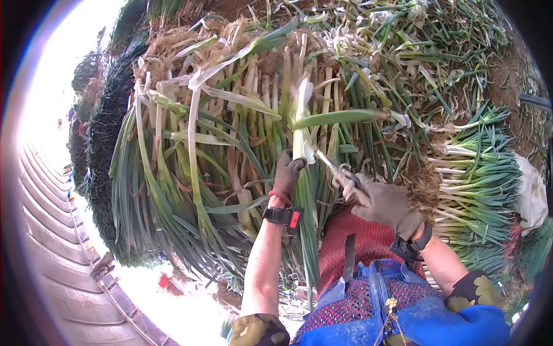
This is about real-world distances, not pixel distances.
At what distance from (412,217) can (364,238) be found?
0.344 m

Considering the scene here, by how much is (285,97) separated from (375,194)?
1.506 feet

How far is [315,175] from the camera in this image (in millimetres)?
627

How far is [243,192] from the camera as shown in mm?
566

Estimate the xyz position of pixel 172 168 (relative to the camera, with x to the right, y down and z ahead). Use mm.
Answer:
(-415, -34, 532)

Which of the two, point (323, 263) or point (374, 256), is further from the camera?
point (323, 263)

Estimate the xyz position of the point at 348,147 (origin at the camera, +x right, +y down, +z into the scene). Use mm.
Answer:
(214, -108, 615)

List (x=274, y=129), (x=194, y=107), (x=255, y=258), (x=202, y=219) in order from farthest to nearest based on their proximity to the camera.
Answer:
1. (x=274, y=129)
2. (x=202, y=219)
3. (x=194, y=107)
4. (x=255, y=258)

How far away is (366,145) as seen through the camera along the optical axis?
686 mm

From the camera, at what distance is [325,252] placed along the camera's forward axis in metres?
0.599

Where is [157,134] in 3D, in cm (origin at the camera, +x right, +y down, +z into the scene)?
(-41.8, -13.8, 44.0)

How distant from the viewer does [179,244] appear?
1.873 feet

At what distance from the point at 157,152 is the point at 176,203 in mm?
201

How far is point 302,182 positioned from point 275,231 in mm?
147

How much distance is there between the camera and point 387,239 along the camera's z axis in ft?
1.715

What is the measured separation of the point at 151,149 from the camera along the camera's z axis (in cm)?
49.7

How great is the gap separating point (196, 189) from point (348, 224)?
57.4 centimetres

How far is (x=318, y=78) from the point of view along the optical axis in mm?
574

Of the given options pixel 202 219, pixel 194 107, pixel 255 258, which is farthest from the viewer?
pixel 202 219

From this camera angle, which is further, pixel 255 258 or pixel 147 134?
pixel 147 134

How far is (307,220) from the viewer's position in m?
0.465

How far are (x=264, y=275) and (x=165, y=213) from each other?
0.439 metres
